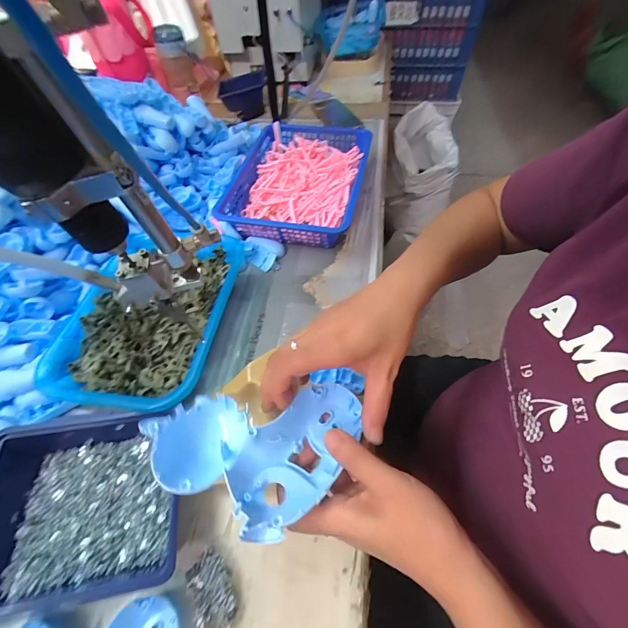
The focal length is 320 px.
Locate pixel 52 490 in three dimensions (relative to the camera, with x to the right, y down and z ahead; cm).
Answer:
(-25.1, 16.9, 30.8)

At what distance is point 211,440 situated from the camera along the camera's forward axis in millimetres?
257

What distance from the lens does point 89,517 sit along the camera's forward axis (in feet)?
0.987

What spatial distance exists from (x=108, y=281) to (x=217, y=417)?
13.2 centimetres

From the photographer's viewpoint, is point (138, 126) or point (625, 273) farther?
point (138, 126)

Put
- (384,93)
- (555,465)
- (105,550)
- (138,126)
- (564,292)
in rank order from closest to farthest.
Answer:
(555,465) → (564,292) → (105,550) → (138,126) → (384,93)

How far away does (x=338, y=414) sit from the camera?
277 mm

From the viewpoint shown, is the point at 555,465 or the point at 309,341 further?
the point at 309,341

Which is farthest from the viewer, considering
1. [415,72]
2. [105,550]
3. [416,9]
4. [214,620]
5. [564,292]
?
[415,72]

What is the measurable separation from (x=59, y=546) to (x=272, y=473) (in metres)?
0.215

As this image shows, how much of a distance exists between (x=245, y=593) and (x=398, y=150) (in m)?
1.134

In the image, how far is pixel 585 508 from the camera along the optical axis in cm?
16.4

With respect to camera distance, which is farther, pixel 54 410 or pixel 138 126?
pixel 138 126

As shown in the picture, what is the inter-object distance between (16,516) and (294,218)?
49.4 centimetres

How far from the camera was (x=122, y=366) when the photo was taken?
1.205 feet

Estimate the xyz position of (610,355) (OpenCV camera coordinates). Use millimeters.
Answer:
(173, 24, 188)

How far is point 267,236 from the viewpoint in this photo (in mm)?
517

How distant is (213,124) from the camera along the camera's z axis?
588mm

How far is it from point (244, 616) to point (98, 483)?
0.183 m

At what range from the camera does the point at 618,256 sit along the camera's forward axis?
19.9 centimetres

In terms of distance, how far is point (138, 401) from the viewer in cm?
32.8

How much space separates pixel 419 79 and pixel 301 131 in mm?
1030

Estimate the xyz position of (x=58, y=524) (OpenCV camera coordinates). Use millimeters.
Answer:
(-233, 193, 293)
